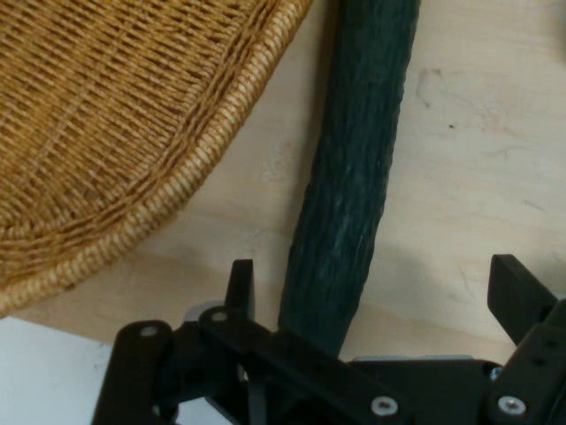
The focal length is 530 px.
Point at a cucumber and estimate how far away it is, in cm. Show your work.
Location: (354, 177)
Edges: (313, 164), (387, 180)
Apparent size = √((387 - 313)² + (180 - 164)²) = 76 px
Real size ≈ 3.3 cm
Depth = focal length × real size / apparent size = 530 × 3.3 / 76 = 23.0 cm
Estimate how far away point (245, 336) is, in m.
0.125
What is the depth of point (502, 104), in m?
0.266
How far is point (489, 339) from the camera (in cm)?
23.9
